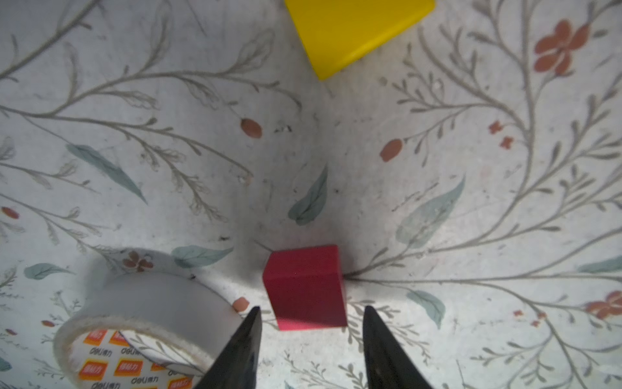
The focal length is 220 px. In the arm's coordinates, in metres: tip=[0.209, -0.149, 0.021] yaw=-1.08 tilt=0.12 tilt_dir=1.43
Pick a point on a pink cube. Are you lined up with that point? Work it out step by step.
Pink cube: at (304, 286)
Where the gripper would land: (309, 321)
Error right in the picture ~ -0.002 m
Error up in the picture ~ 0.020 m
Picture right, in the arm's axes = (cos(yaw), sin(yaw)) = (cos(-1.08), sin(-1.08)) = (0.471, -0.882)
Picture up, in the arm's axes = (-sin(yaw), cos(yaw)) = (0.882, 0.471)
Move = error right * picture right + error up * picture up = -0.002 * (0.471, -0.882) + 0.020 * (0.882, 0.471) = (0.017, 0.011) m
New position = tip + move = (0.209, -0.149) + (0.017, 0.011) = (0.226, -0.138) m
Length of the move = sqrt(0.017**2 + 0.011**2) = 0.02025 m
Lined up (within 0.02 m)? 0.02025 >= 0.02, so no
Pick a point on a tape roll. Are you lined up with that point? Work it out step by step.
Tape roll: at (134, 320)
Where the gripper would land: (309, 321)
Error right in the picture ~ -0.071 m
Error up in the picture ~ 0.004 m
Picture right, in the arm's axes = (cos(yaw), sin(yaw)) = (cos(-1.08), sin(-1.08)) = (0.471, -0.882)
Picture up, in the arm's axes = (-sin(yaw), cos(yaw)) = (0.882, 0.471)
Move = error right * picture right + error up * picture up = -0.071 * (0.471, -0.882) + 0.004 * (0.882, 0.471) = (-0.030, 0.065) m
New position = tip + move = (0.209, -0.149) + (-0.030, 0.065) = (0.179, -0.084) m
Length of the move = sqrt((-0.030)**2 + 0.065**2) = 0.072 m
Lined up (within 0.02 m)? 0.072 >= 0.02, so no
